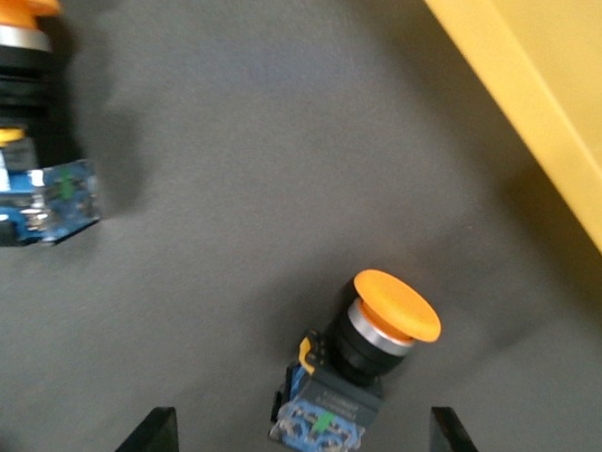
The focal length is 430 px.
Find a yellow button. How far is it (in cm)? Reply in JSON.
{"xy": [393, 307], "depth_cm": 16.3}
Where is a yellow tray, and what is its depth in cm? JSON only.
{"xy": [580, 73], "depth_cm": 15.9}
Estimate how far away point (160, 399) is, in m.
0.20
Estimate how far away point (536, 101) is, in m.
0.13
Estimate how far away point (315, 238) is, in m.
0.18
